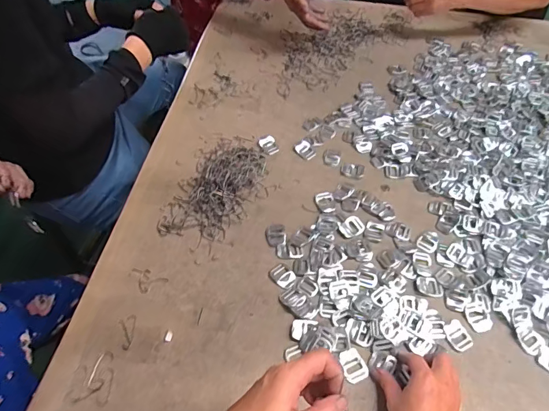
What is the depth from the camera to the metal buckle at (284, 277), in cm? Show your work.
Opposite edges: (272, 268), (292, 284)
Physical size parallel to the image plane ~ 3.7 cm
Size in the image = sqrt((292 - 272)**2 + (284 - 268)**2) = 26 px
Focal length ~ 400 px
Depth = focal length * physical size / size in the image = 400 * 3.7 / 26 = 56.9 cm
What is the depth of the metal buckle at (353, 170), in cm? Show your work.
Opposite edges: (340, 169), (364, 172)
Physical size parallel to the image plane ~ 4.1 cm
Size in the image = sqrt((364 - 340)**2 + (172 - 169)**2) = 24 px
Depth = focal length * physical size / size in the image = 400 * 4.1 / 24 = 68.3 cm
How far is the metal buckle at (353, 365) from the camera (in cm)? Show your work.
Opposite edges: (346, 350), (360, 382)
Physical size parallel to the image plane ~ 4.3 cm
Size in the image = sqrt((360 - 346)**2 + (382 - 350)**2) = 35 px
Depth = focal length * physical size / size in the image = 400 * 4.3 / 35 = 49.1 cm
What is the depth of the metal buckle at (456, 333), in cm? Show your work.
Opposite edges: (448, 322), (467, 350)
Physical size parallel to the image plane ~ 4.4 cm
Size in the image = sqrt((467 - 448)**2 + (350 - 322)**2) = 34 px
Depth = focal length * physical size / size in the image = 400 * 4.4 / 34 = 51.8 cm
